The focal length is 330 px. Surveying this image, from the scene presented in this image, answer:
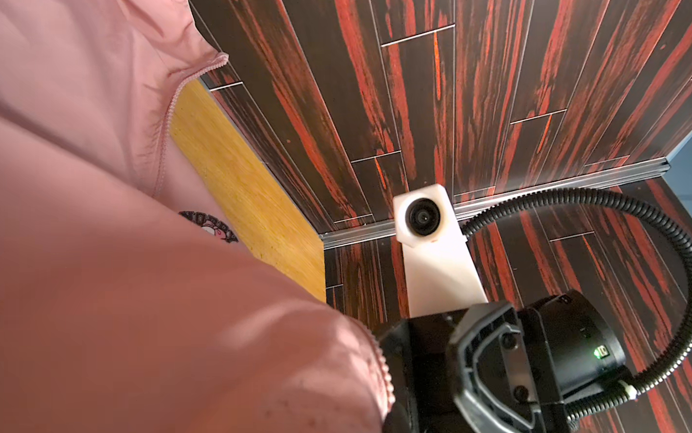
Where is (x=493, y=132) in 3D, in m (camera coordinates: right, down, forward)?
(0.307, -0.160, 0.661)

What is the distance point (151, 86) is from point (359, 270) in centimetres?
68.4

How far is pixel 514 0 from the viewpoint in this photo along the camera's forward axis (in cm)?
45.4

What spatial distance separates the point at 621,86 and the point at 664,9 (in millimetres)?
139

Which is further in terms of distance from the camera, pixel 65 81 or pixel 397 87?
pixel 397 87

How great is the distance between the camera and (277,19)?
0.473 m

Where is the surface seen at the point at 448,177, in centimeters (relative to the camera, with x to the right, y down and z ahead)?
(25.3, -8.7, 78.0)

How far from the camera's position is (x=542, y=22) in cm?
47.9

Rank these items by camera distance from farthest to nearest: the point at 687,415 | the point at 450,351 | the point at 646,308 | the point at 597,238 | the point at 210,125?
the point at 597,238, the point at 646,308, the point at 687,415, the point at 210,125, the point at 450,351

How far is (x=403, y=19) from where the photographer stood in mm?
473

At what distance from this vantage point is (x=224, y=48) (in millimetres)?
506

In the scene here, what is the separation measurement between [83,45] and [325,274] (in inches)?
29.21

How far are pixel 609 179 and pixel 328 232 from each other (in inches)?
30.29

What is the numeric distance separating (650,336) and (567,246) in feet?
0.803

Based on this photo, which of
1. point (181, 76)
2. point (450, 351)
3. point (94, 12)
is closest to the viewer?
point (450, 351)

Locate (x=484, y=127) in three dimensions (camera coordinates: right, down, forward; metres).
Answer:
(0.282, -0.165, 0.649)

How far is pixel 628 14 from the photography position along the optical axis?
0.474 metres

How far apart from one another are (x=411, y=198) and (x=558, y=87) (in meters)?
0.556

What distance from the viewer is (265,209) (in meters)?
0.623

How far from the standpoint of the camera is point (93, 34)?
10.92 inches

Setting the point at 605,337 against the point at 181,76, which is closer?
the point at 605,337

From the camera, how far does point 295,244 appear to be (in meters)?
0.723

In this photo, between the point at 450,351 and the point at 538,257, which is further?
the point at 538,257
